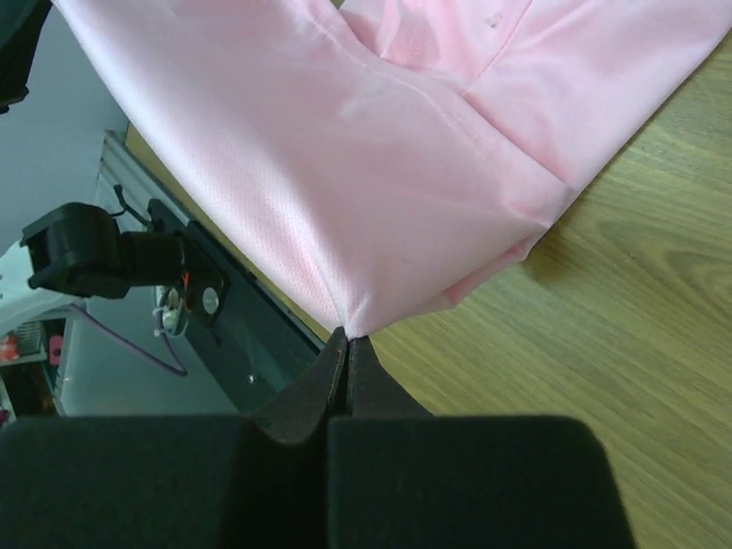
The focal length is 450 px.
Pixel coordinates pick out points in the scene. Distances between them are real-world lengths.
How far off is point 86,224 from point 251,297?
0.556 feet

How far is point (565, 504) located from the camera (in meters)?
0.030

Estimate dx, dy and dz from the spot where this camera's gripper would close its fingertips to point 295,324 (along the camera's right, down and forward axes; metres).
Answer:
(-0.062, 0.024, 0.266)

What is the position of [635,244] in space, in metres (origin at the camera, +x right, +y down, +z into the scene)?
(0.137, -0.017, 0.229)

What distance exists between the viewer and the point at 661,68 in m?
0.215

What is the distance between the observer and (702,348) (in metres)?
0.212

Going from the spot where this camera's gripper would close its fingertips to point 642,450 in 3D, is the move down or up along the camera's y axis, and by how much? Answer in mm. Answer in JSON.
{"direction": "down", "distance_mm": 70}

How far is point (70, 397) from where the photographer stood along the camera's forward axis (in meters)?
0.845

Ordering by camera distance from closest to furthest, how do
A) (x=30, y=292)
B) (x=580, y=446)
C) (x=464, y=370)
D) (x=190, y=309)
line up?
(x=580, y=446), (x=464, y=370), (x=30, y=292), (x=190, y=309)

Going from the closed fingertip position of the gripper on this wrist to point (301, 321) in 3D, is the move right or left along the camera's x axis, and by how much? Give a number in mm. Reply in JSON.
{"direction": "left", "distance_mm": 55}

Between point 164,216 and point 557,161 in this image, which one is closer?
point 557,161

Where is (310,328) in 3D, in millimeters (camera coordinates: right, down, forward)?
(-52, 46, 399)

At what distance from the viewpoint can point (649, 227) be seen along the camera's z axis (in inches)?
8.82

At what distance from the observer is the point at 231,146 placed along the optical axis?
0.568ft

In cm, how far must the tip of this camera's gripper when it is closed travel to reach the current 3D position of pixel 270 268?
3.8

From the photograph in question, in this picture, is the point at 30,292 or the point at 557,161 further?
the point at 30,292

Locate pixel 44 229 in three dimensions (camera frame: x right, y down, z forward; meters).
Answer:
(-0.308, -0.045, 0.421)

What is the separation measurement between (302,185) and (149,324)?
526mm

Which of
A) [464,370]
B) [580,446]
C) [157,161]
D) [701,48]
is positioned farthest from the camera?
[157,161]

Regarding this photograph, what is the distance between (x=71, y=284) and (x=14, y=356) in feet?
7.692

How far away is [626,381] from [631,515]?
0.235 feet

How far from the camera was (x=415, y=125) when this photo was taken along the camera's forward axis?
0.844ft

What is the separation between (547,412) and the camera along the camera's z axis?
0.868ft

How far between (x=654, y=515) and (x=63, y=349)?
970mm

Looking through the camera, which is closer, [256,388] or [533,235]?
[533,235]

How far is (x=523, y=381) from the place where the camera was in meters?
0.271

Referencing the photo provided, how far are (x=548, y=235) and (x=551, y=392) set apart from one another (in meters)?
0.092
